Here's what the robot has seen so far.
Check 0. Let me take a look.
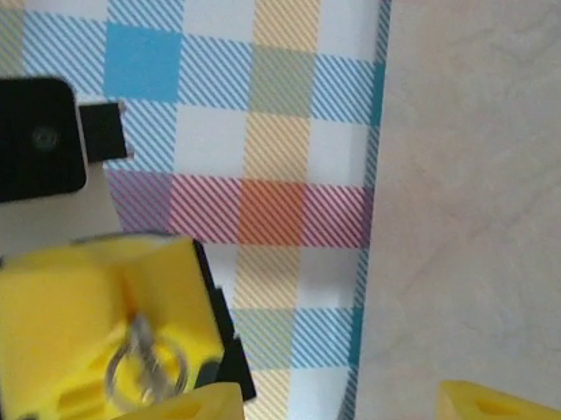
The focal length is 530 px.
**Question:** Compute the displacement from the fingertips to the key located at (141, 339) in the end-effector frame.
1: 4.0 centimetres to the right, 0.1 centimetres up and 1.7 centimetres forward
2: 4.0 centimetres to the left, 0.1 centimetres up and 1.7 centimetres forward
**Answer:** 2

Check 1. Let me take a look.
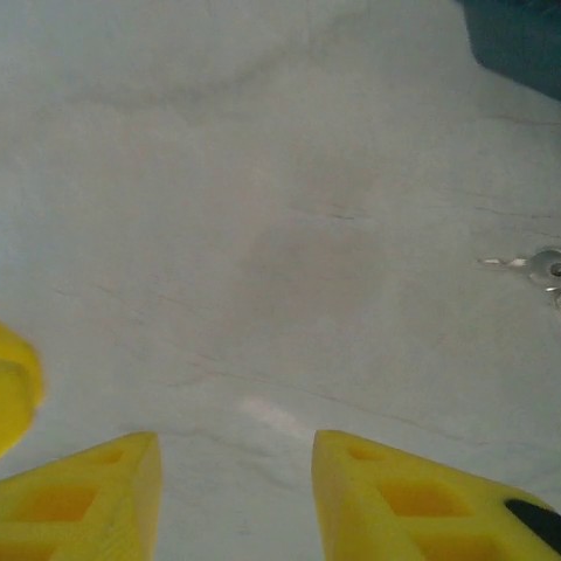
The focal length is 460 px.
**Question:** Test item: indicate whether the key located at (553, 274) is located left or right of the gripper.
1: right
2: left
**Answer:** 1

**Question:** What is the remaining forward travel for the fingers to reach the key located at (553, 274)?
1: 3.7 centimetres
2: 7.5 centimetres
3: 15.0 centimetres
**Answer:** 2

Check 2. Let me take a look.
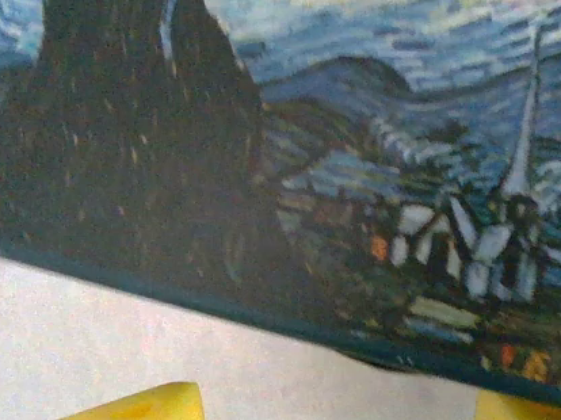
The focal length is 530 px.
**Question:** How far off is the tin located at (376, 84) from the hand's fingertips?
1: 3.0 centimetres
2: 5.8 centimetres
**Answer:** 2

